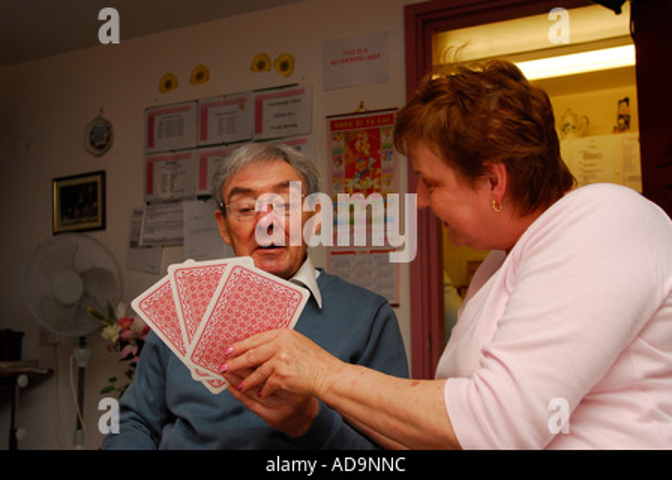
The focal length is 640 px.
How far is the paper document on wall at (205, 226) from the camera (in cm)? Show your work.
Edge pixels: (208, 199), (208, 259)
True size ≈ 29.4 cm
Size in pixels = 259 - 199 = 60 px
Depth = focal length * true size / size in pixels = 640 * 29.4 / 60 = 313.6 cm
